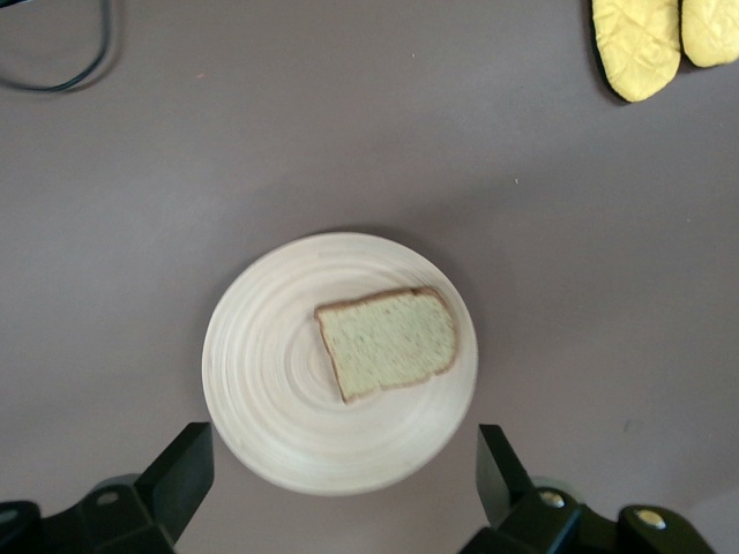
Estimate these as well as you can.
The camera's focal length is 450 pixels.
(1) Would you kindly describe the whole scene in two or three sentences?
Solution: A slice of bread rests on a pale plate with a swirled pattern, set on a plain grey surface. Part of a yellow quilted item is visible in the top right corner, and a dark cable curves into view at the top left. Two black gripper fingers reach in from the bottom edge.
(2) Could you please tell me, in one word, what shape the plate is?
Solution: Round
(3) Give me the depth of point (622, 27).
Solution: 482 mm
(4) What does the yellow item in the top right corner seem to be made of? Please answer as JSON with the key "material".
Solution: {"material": "quilted fabric"}
